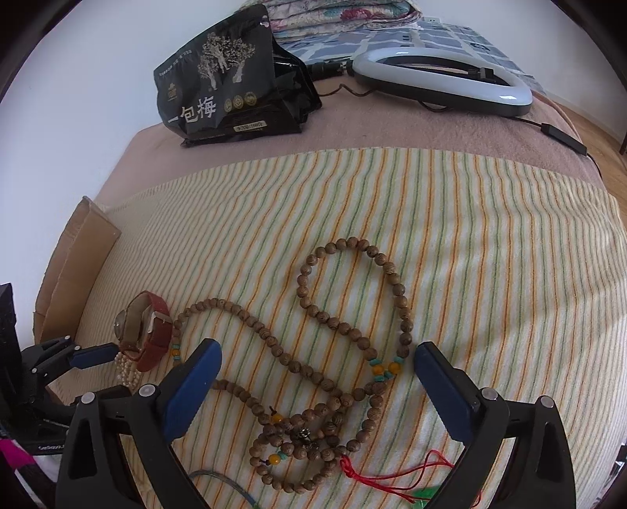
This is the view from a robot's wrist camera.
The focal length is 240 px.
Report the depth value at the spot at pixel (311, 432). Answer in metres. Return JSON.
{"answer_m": 0.103}
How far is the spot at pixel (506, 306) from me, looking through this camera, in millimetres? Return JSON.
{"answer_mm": 99}
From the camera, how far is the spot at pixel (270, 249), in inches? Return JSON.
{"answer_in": 6.2}
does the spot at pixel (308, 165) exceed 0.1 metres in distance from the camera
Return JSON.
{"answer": true}
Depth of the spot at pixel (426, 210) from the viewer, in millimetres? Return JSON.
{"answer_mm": 136}
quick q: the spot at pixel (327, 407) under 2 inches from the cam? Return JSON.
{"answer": false}
